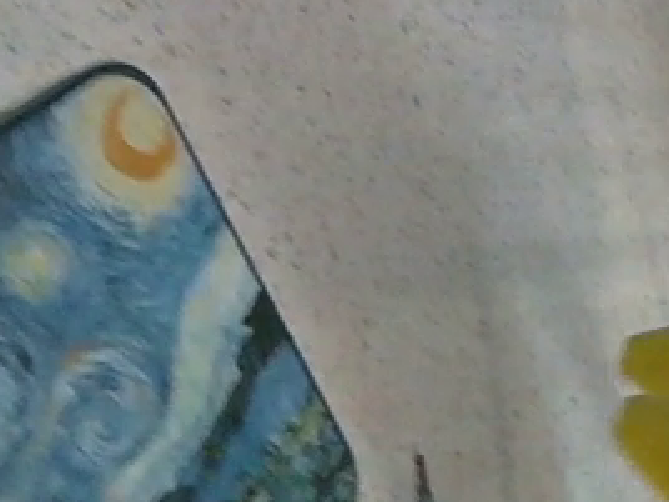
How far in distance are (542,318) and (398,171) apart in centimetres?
11.8

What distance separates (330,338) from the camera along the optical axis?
0.360 m

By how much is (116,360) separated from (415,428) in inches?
8.38

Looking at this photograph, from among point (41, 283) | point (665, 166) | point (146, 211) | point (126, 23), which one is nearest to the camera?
point (41, 283)

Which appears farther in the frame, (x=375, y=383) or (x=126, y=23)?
(x=375, y=383)

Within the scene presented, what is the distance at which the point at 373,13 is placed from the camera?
0.396m

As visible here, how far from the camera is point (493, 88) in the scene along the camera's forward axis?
45.9cm

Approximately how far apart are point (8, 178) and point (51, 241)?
0.015 meters

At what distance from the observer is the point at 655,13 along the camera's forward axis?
0.610m

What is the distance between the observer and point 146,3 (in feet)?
1.004

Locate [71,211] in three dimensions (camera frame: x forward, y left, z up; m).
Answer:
(0.192, 0.053, 0.008)

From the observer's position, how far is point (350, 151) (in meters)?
0.377

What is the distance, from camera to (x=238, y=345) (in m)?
0.224

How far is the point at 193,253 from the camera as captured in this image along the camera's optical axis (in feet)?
0.708

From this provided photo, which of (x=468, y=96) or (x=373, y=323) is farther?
(x=468, y=96)

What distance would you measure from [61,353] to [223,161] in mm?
148

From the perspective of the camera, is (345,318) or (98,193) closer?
(98,193)

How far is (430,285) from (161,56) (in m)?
0.157

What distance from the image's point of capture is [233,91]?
1.093 ft

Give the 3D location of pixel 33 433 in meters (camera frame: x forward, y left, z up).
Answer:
(0.183, 0.056, -0.034)

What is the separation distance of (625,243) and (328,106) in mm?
240

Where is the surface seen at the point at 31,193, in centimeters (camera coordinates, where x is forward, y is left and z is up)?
(18.5, 5.9, 1.1)

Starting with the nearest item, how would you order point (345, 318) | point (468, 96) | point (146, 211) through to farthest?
point (146, 211)
point (345, 318)
point (468, 96)
